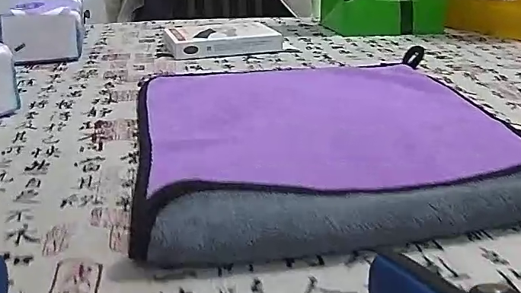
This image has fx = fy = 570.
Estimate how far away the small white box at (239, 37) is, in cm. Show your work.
Real span ≈ 14.0 cm
Edge pixels: (165, 41), (282, 35)
Apparent span = √((282 − 165)² + (41 − 35)²) = 117 px
Distance from the camera = focal length × real span ÷ apparent span = 570 × 14.0 ÷ 117 = 68.2 cm
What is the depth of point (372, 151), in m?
0.371
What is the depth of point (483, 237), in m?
0.264
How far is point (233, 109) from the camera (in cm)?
45.5
